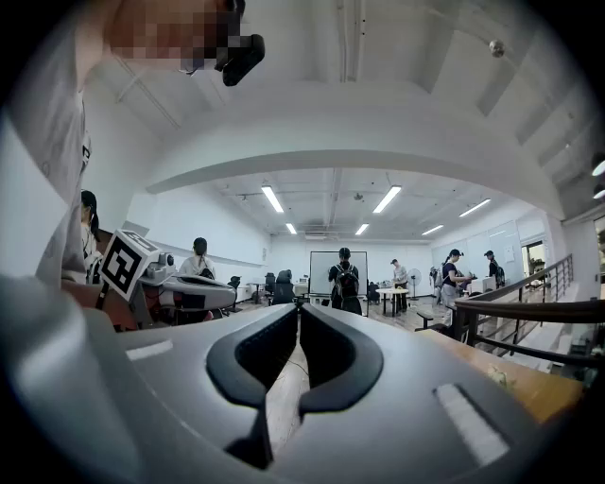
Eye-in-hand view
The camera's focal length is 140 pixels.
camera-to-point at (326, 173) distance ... 3.23 meters
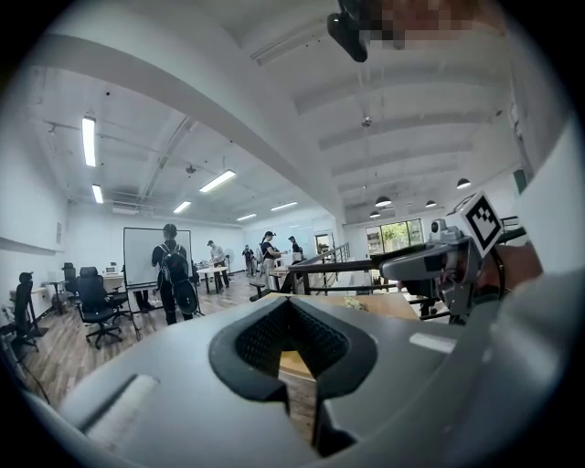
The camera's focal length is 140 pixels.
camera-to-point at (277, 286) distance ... 2.39 meters
